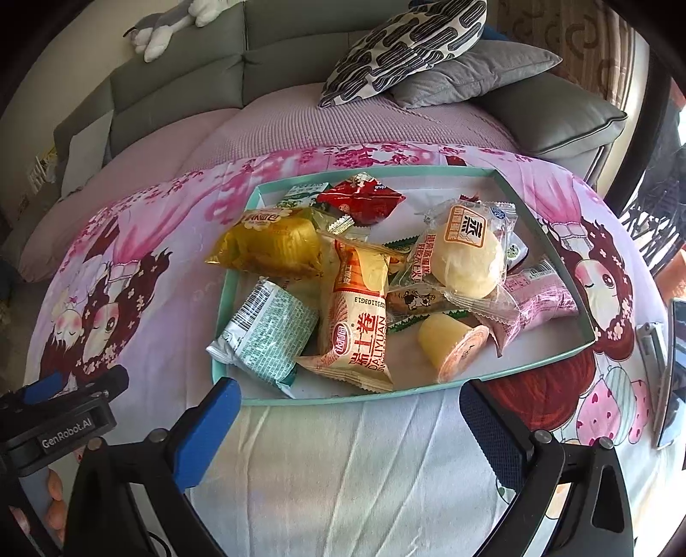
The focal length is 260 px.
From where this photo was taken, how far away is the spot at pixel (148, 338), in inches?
Maybe 8.3 in.
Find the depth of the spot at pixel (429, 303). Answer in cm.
It's roughly 18.0 cm from the lens.
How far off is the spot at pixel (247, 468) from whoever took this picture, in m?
The spot at pixel (247, 468) sits about 0.147 m away.
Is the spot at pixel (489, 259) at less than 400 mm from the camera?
Yes
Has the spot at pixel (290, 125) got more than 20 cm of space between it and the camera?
Yes
